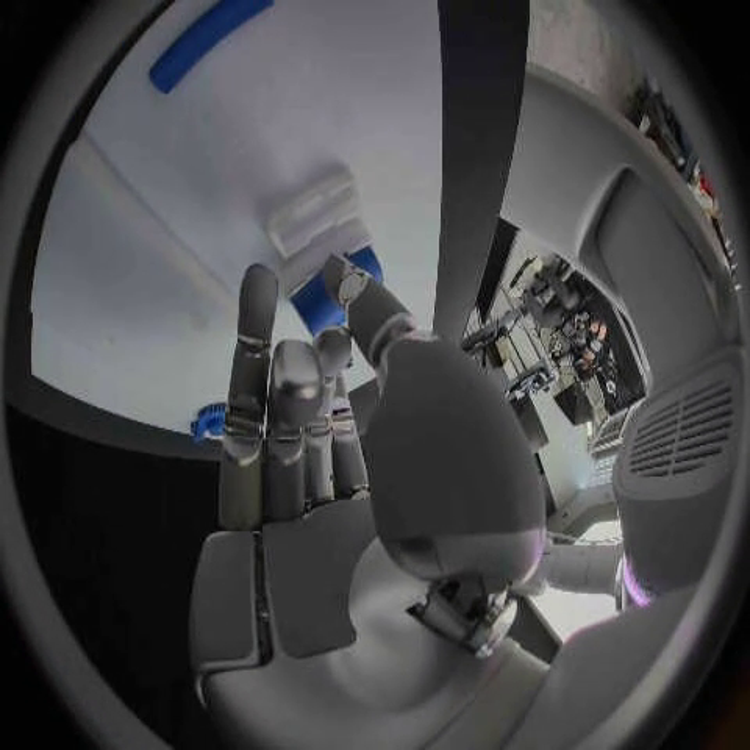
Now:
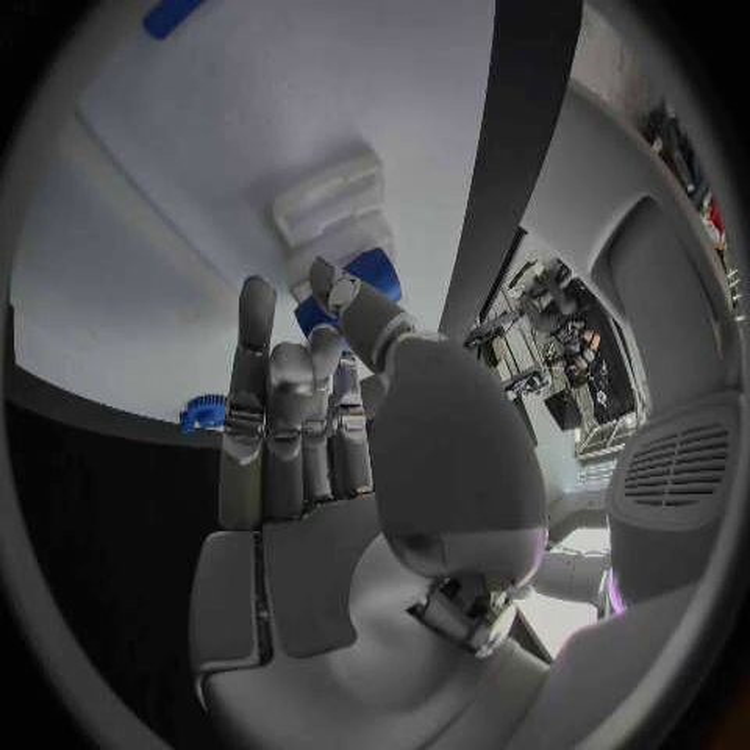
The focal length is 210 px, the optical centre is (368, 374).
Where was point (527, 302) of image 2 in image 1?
[529, 300]
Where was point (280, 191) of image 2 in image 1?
[271, 210]
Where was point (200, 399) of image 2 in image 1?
[210, 407]
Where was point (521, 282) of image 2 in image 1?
[521, 280]
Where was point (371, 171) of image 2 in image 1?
[346, 185]
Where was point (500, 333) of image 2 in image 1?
[504, 333]
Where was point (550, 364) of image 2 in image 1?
[558, 360]
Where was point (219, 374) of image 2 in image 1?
[224, 379]
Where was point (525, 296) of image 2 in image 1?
[527, 294]
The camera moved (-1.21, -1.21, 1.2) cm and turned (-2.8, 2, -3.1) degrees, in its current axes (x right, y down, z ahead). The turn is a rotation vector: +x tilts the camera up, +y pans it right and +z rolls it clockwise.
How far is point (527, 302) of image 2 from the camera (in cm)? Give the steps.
In image 1: (529, 300)
Lens distortion: too large to triangulate
Depth by eye ≈ 194.1 cm
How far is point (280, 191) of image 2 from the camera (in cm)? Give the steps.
In image 1: (271, 210)
Lens distortion: too large to triangulate
Depth by eye ≈ 8.3 cm
